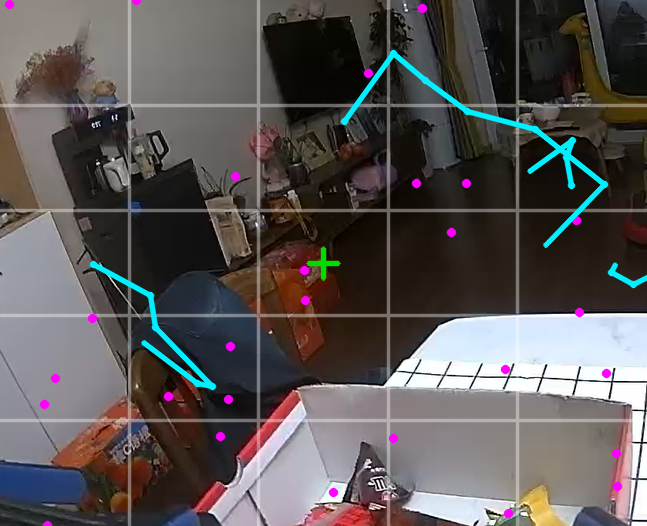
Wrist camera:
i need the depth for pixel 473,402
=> Approx. 0.40 m
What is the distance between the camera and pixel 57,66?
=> Approx. 2.15 m
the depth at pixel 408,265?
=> Approx. 2.96 m
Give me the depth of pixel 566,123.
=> Approx. 3.24 m
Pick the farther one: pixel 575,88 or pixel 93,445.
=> Pixel 575,88
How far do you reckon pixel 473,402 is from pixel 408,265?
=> Approx. 2.58 m
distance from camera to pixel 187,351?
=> Approx. 0.93 m
